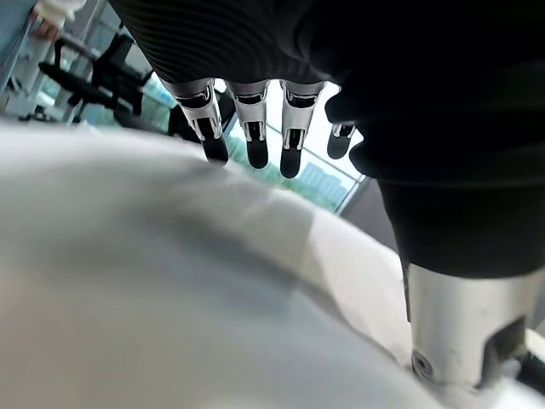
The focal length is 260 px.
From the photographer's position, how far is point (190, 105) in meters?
0.119

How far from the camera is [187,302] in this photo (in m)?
0.075

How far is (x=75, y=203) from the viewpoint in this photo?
0.292ft

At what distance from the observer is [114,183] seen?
10.2cm

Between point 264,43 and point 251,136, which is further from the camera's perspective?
point 251,136

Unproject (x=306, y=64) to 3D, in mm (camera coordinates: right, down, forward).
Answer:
(8, -46, 81)

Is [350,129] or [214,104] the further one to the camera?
[350,129]

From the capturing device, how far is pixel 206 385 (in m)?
0.060

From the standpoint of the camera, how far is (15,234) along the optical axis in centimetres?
7.3

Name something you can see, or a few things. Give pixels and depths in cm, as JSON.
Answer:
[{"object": "white duvet", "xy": [128, 289], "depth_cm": 7.2}]

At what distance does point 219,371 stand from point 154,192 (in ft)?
0.240

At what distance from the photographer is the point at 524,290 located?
6.7cm

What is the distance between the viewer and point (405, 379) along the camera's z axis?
85 millimetres

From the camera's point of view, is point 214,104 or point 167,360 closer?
point 167,360

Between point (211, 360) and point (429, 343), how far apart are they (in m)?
0.068

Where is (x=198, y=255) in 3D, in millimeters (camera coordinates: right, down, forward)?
(-28, 15, 89)

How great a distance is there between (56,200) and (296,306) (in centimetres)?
8.9
